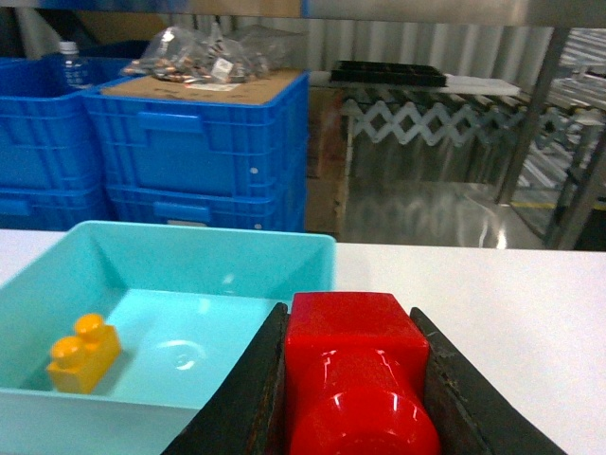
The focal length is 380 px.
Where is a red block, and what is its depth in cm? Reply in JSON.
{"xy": [356, 370], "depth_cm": 7.6}
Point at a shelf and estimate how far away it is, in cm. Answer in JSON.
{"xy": [533, 114], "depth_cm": 117.8}
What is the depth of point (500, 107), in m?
1.44
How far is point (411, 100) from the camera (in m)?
1.45
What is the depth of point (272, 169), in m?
0.65
